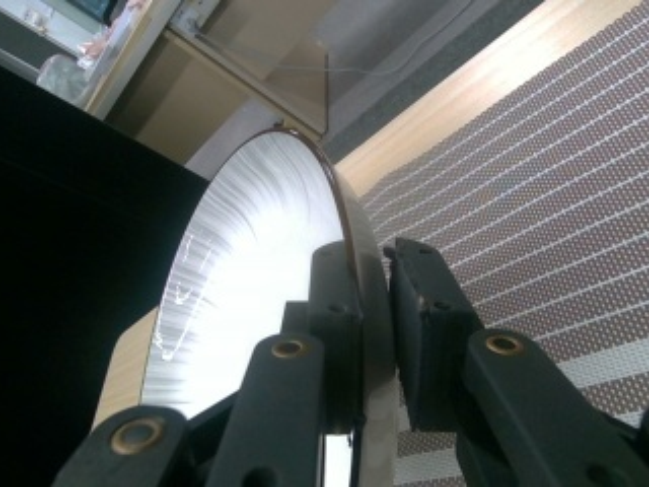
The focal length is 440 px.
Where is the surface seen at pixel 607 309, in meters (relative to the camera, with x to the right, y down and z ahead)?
(0.110, 0.026, 0.169)

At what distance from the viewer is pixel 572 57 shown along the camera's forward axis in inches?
8.93

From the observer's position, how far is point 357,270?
0.297ft

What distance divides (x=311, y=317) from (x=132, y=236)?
4.975 feet

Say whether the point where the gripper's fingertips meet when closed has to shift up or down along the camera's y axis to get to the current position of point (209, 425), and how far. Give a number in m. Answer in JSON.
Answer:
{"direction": "down", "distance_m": 0.020}

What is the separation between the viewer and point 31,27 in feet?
12.503

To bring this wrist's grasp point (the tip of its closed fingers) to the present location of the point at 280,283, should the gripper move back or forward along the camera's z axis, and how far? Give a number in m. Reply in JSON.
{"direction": "forward", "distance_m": 0.085}

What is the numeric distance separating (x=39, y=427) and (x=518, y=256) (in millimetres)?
1363

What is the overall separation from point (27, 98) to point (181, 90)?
0.465 m

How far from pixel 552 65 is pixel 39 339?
1412mm

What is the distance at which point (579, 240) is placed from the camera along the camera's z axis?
187 millimetres

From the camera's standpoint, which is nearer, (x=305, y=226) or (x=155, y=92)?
(x=305, y=226)

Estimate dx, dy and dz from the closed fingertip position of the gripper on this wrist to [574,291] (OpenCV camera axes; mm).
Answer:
(93, 13, 68)

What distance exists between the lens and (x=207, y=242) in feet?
0.743

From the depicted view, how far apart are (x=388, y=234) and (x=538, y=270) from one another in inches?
4.06

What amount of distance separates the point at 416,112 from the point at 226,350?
0.206 metres

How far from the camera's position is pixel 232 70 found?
150.7cm

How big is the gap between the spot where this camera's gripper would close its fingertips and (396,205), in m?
0.181

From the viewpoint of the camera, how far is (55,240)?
1.355m

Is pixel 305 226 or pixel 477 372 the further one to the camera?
pixel 305 226

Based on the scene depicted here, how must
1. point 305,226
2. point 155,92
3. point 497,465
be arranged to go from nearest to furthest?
1. point 497,465
2. point 305,226
3. point 155,92

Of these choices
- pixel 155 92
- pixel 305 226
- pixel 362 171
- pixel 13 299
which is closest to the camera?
pixel 305 226

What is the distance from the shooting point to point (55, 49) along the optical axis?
3.895 metres

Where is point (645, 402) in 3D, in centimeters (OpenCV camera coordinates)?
(11.0, 5.5, 14.8)

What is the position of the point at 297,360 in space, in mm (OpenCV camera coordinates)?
(-4, 18, 67)

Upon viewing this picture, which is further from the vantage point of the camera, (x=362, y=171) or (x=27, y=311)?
(x=27, y=311)

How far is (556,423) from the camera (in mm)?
51
